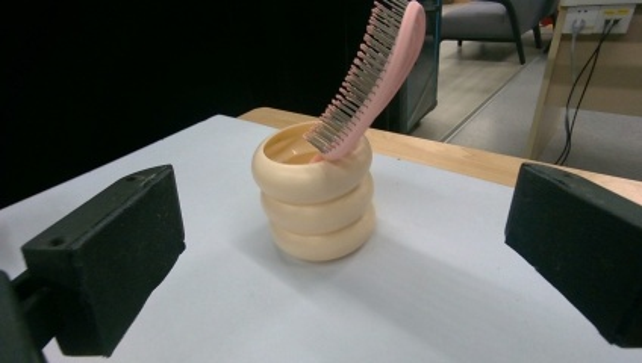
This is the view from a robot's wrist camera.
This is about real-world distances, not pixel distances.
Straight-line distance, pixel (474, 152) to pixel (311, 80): 110.1 cm.
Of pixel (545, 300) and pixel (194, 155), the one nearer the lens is pixel (545, 300).
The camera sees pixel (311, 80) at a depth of 144.6 cm.
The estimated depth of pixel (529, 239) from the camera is 8.8 cm.
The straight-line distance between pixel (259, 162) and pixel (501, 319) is 21.3 cm.
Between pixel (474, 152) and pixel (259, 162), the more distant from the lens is pixel (474, 152).
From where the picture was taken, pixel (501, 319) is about 22.8 cm away.
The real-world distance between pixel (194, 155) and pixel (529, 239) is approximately 50.9 cm.
